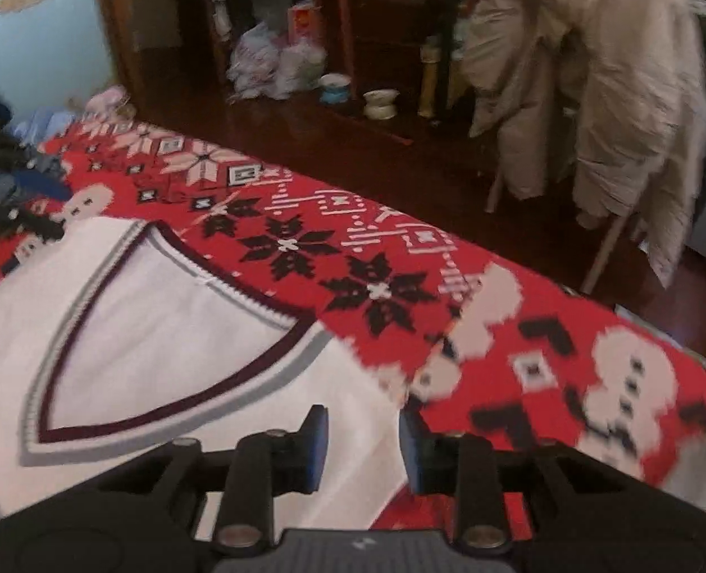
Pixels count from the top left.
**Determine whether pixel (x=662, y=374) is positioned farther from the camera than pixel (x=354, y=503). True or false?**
true

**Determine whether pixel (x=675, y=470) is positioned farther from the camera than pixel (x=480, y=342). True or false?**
false

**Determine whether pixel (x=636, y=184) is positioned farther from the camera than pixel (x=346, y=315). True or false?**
true

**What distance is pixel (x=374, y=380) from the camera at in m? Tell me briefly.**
Somewhere near 0.230 m.

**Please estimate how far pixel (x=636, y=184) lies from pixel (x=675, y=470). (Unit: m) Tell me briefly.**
Just about 0.690 m.

